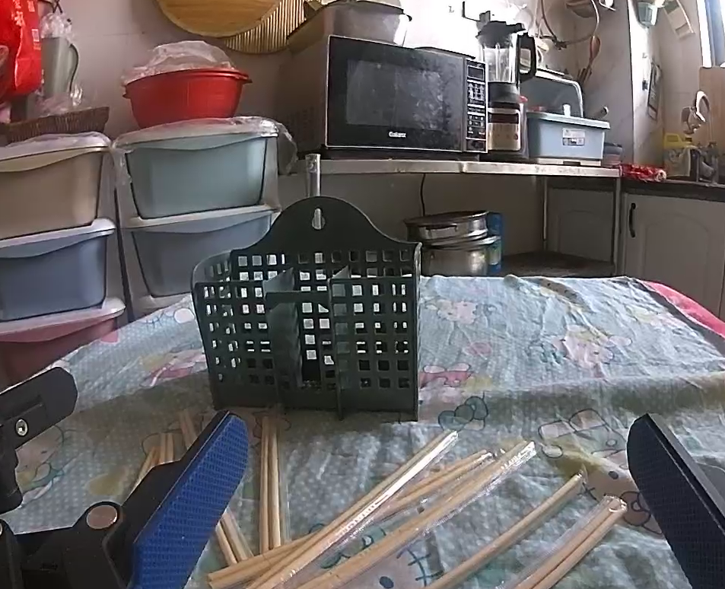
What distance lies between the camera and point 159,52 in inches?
34.28

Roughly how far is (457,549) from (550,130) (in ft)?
4.636

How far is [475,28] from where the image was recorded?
4.925ft

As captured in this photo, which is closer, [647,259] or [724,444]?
[724,444]

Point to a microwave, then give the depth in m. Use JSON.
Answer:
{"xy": [398, 93], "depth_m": 1.023}

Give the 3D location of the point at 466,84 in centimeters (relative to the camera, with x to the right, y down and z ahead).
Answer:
(25.8, -55.2, 111.4)

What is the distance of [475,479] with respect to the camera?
259mm

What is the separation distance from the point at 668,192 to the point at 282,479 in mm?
1576

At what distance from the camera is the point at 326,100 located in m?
0.942

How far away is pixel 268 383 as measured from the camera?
363 mm

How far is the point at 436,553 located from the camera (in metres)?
0.203

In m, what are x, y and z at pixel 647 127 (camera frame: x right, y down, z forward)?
(1.225, -0.744, 1.676)

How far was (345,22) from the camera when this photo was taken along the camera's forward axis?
0.934 metres

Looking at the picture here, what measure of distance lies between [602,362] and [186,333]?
1.562 feet

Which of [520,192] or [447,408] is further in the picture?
[520,192]

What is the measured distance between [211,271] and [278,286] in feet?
0.210

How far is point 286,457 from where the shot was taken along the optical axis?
0.297 meters

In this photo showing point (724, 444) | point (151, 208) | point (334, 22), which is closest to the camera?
point (724, 444)
